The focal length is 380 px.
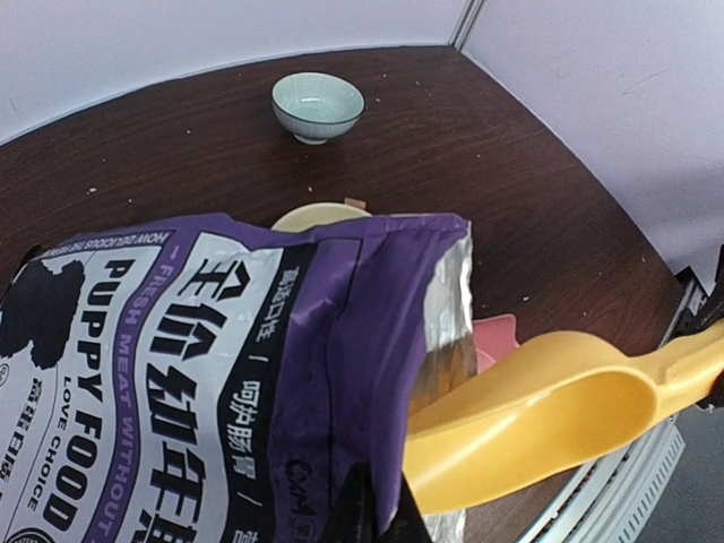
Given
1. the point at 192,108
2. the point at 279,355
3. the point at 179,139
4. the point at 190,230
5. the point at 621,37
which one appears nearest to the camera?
the point at 279,355

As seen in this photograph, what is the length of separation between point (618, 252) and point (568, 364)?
20.59 inches

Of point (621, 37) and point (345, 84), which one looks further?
point (621, 37)

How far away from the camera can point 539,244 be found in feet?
1.526

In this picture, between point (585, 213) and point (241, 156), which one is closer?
point (241, 156)

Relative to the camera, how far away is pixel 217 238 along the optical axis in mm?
163

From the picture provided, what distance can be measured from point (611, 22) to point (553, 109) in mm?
225

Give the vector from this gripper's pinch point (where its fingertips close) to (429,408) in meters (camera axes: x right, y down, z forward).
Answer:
(0.016, -0.014, 0.019)

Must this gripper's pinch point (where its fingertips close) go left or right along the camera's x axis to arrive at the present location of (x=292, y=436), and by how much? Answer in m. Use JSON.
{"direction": "left", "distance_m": 0.027}

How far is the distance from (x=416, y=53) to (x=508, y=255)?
48.1cm

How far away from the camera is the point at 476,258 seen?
0.423 meters

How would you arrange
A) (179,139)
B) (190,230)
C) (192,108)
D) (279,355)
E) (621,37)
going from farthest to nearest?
1. (621,37)
2. (192,108)
3. (179,139)
4. (190,230)
5. (279,355)

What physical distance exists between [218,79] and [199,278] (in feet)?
1.524

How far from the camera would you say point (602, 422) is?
0.401ft

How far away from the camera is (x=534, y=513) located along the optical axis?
29.2 cm

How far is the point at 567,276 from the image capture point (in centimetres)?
45.1

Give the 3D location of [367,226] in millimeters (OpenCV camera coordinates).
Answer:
(-2, -24, 160)

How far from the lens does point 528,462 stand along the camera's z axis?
0.133m

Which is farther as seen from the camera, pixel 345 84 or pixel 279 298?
pixel 345 84

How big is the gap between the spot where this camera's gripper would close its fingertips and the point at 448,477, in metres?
0.045

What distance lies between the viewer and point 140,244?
0.161 m

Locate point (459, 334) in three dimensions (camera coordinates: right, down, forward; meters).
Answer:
(0.033, 0.019, 0.139)

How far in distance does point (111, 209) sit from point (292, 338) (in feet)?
1.086

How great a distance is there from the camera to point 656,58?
456 mm

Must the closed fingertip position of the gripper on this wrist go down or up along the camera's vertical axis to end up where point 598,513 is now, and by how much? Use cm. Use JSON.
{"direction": "down", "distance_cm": 18.9}

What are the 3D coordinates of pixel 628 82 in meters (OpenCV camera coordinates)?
(0.467, -0.365, 0.521)

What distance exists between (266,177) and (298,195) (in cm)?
4.4
